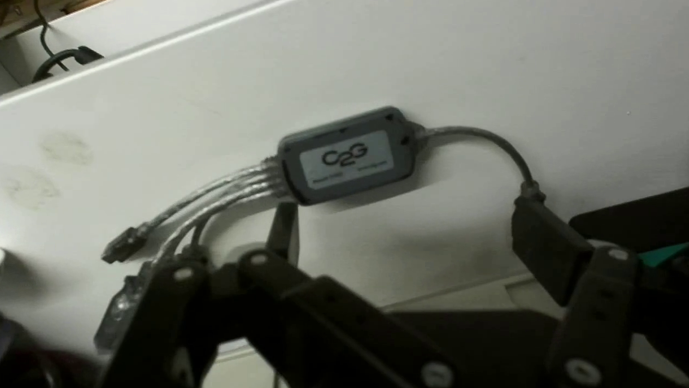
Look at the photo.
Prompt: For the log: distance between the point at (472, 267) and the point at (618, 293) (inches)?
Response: ~5.5 in

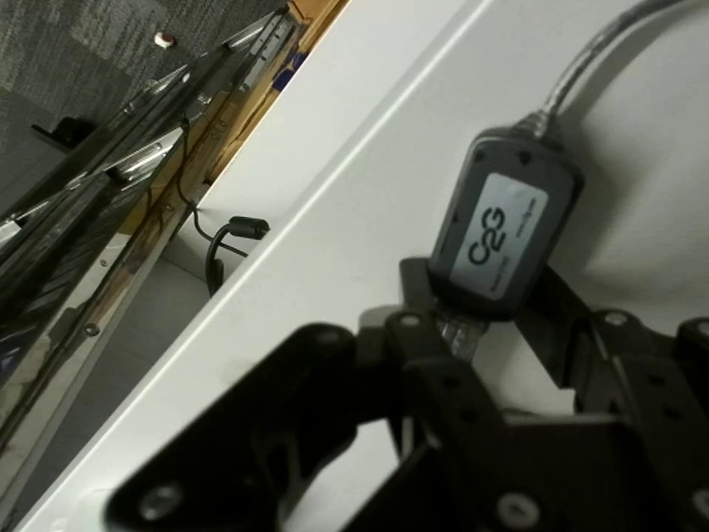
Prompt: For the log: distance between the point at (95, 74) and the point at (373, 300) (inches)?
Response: ~69.3 in

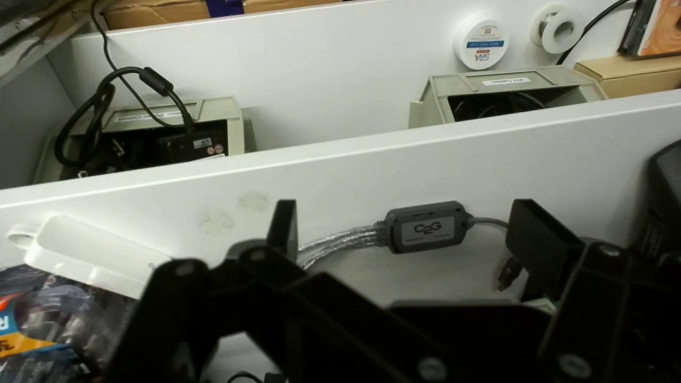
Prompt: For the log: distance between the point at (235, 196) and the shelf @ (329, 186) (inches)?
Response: ~2.2 in

